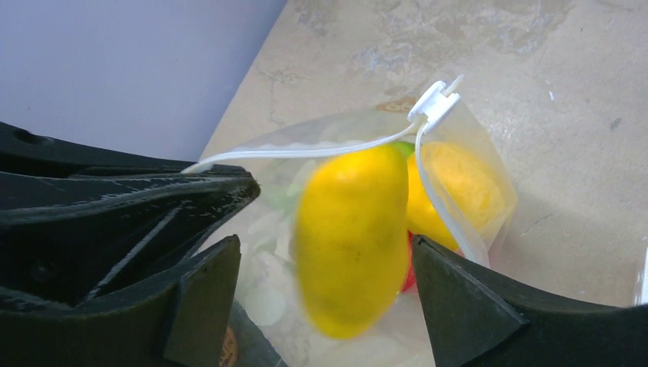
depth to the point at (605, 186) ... 25.8 cm
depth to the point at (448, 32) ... 36.5 cm
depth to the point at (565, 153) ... 27.8 cm
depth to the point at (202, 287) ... 10.4 cm
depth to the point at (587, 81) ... 28.1 cm
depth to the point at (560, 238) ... 26.6 cm
